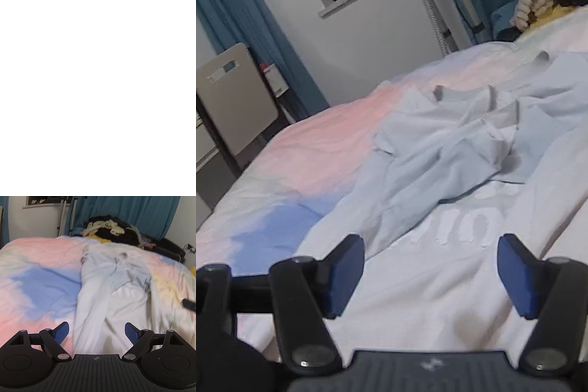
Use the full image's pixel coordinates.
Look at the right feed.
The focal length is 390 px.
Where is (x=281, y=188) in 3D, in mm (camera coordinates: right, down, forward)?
(-184, -10, 637)

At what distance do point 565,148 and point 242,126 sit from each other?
1.307 meters

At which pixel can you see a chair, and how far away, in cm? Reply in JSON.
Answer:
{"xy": [239, 94], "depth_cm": 135.2}

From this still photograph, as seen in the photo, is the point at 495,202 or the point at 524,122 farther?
the point at 524,122

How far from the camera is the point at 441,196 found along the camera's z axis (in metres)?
0.368

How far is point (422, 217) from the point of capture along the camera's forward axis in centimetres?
36.1

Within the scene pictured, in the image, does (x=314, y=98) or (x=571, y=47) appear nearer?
(x=571, y=47)

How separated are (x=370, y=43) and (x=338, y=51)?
0.190 meters

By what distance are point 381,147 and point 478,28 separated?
3.332ft

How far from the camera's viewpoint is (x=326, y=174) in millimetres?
589

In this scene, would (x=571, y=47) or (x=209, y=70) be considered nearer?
(x=571, y=47)

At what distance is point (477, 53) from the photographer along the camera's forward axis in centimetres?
65.1

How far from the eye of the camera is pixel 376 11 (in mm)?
1712

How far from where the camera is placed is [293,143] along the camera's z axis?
740mm

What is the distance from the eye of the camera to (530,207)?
254 mm

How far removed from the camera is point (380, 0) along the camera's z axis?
5.495 ft

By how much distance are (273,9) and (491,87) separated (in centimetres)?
184.2

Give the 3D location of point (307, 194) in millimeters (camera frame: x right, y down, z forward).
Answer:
(-123, -1, 567)
